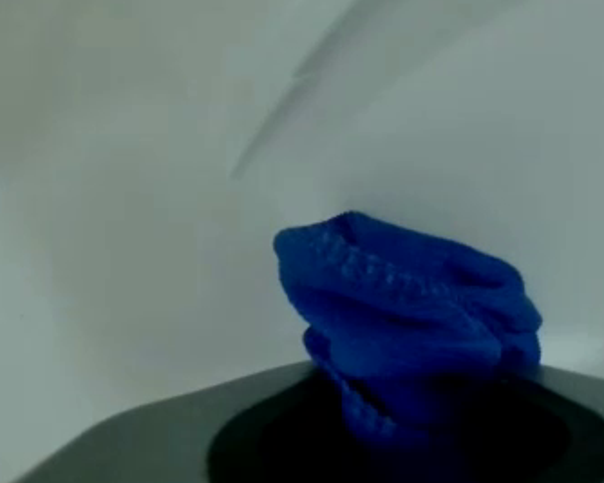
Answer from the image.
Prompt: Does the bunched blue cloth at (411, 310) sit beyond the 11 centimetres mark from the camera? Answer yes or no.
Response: No

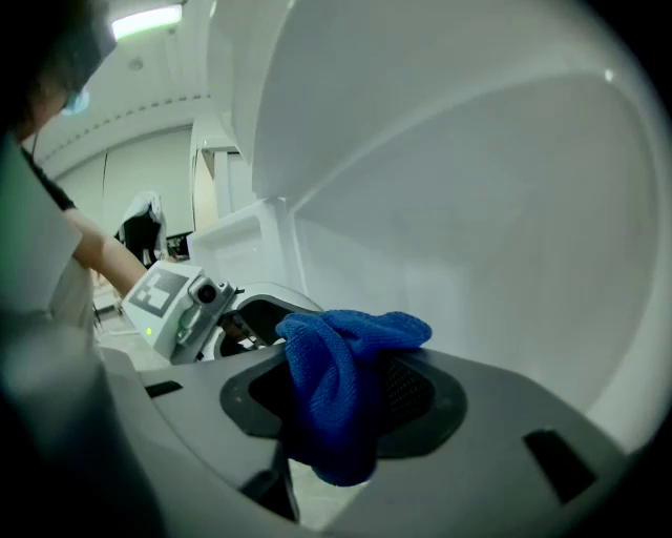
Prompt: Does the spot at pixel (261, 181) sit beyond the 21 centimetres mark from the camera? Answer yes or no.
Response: No

